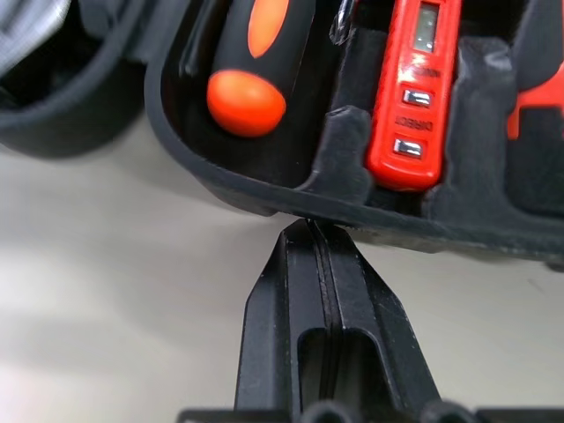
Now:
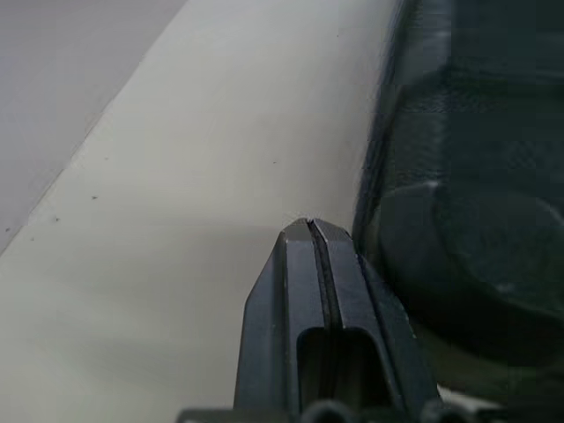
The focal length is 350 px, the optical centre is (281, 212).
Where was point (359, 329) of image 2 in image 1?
on the gripper
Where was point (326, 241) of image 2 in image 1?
on the gripper
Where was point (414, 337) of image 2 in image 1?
on the gripper
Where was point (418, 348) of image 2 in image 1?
on the gripper
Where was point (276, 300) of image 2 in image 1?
on the gripper
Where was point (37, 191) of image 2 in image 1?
out of view
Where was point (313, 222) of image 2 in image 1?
on the gripper
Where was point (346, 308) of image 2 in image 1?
on the gripper
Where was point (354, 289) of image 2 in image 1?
on the gripper
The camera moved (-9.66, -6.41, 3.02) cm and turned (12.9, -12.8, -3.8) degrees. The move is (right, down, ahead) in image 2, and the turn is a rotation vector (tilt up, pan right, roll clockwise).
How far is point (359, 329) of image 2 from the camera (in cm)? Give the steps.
In image 1: it moves with the camera, so can't triangulate
Depth by eye ≈ 6.0 cm
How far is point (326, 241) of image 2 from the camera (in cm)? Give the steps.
In image 1: it moves with the camera, so can't triangulate
Depth by eye ≈ 7.6 cm
